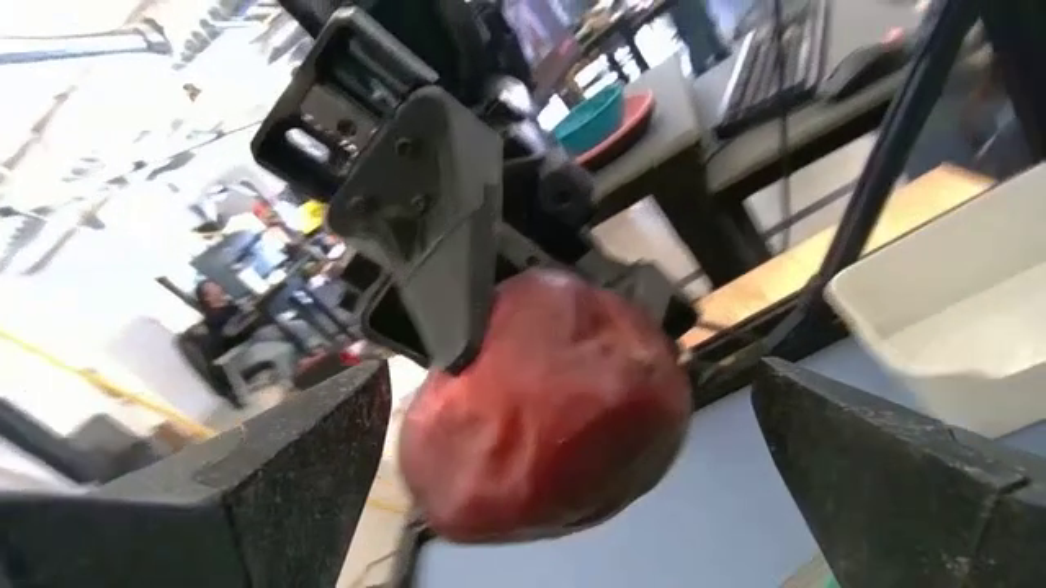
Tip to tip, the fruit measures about 73 millimeters.
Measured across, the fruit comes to 49 millimeters.
